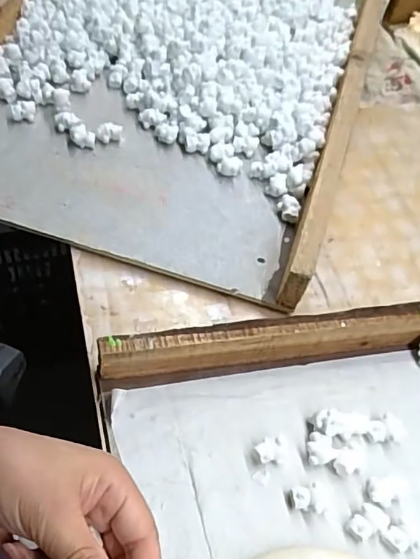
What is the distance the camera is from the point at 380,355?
440 millimetres

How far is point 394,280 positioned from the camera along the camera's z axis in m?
0.504

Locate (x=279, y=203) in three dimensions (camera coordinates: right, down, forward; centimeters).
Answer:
(6.0, -6.4, 51.7)

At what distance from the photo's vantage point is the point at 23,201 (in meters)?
0.471

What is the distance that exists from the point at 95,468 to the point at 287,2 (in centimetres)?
64.6

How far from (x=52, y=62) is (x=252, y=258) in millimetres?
318

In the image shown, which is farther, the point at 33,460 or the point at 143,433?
the point at 143,433

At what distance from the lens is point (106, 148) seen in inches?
21.24

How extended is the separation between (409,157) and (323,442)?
1.214 feet

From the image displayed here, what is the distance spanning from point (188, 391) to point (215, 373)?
29 millimetres

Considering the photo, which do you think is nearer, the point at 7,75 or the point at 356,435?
the point at 356,435

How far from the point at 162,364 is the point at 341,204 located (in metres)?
0.280

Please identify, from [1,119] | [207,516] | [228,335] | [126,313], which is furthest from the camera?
[1,119]

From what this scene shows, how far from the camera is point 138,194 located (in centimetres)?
50.5

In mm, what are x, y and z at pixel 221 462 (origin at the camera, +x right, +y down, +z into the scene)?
(8, 130, 353)

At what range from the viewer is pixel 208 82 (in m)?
0.589

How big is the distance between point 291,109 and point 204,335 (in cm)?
31.7

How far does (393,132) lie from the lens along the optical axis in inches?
25.40

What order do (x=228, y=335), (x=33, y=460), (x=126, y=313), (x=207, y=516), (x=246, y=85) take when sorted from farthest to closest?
(x=246, y=85)
(x=126, y=313)
(x=228, y=335)
(x=207, y=516)
(x=33, y=460)

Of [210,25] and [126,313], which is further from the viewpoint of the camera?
[210,25]

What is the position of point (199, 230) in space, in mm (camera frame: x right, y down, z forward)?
(-12, -40, 491)

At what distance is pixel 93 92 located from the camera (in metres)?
0.598

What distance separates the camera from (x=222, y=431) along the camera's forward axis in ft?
1.207
